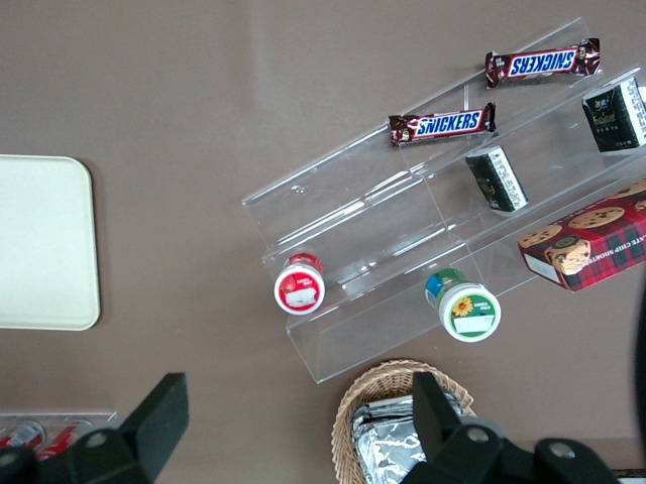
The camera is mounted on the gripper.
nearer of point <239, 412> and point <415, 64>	point <415, 64>
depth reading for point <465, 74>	0.537 m
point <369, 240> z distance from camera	0.575 m
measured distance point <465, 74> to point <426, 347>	0.391 m
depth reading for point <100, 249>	0.577 m
